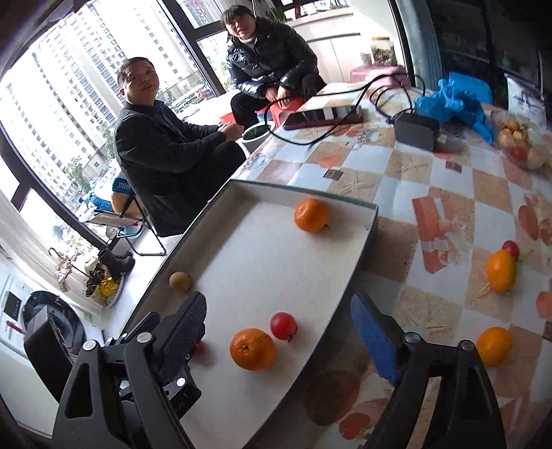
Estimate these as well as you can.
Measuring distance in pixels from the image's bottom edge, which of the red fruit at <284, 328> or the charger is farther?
the charger
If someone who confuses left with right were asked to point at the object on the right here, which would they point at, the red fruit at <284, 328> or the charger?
the red fruit
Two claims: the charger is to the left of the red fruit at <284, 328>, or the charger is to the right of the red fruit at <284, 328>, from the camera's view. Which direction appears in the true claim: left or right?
right
